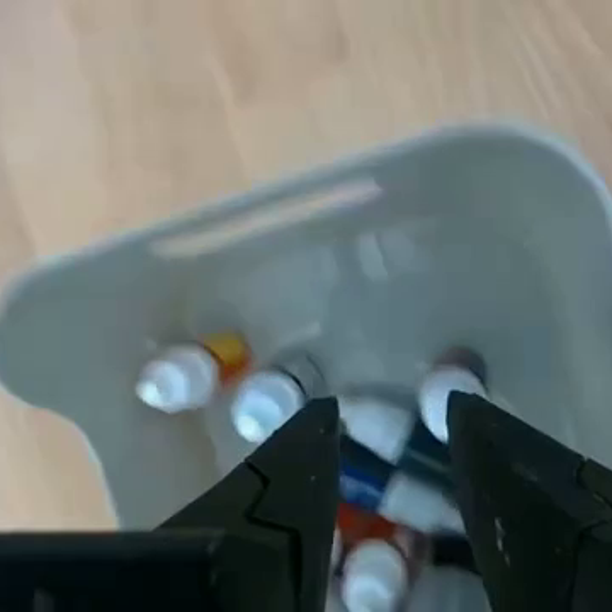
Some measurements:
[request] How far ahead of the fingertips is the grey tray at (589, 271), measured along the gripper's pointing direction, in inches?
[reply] 2.3 inches
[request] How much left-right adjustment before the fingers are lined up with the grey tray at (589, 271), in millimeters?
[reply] 63 millimeters right
